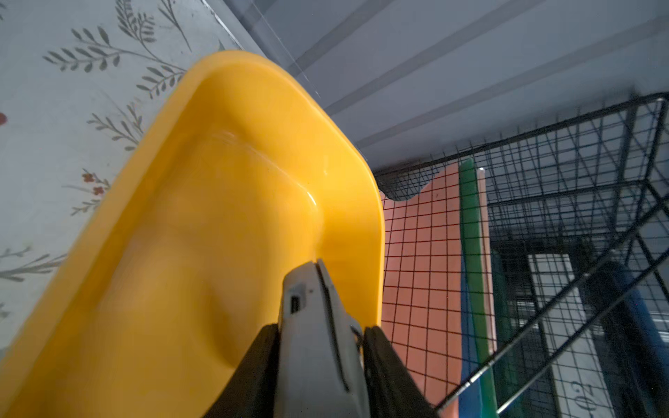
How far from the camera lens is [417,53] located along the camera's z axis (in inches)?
7.61

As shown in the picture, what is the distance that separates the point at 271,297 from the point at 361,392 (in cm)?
12.1

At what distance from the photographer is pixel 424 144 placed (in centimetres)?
25.7

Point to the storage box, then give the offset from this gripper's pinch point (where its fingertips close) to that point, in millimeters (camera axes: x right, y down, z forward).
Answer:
[253,108], offset (-43, -104, 45)

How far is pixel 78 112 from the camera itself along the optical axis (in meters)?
0.11

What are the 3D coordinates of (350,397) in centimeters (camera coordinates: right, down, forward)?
(0.6, 4.4, 5.7)

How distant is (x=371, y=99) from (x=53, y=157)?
0.745ft

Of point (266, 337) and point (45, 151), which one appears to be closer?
point (266, 337)

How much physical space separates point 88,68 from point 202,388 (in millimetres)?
166

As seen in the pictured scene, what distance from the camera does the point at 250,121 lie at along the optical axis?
147 mm

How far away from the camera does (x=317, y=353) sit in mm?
63

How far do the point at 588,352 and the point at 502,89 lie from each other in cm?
29.4

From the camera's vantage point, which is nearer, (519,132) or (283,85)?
(283,85)

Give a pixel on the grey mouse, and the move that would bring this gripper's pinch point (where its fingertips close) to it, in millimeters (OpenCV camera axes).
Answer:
(315, 365), offset (-3, -12, -35)

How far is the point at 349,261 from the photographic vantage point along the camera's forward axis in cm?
20.0

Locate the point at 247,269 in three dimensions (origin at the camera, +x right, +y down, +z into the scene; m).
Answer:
(-0.052, 0.041, 0.159)

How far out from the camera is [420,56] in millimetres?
194

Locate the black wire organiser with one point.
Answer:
(564, 187)

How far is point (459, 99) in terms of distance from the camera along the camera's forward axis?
8.33 inches
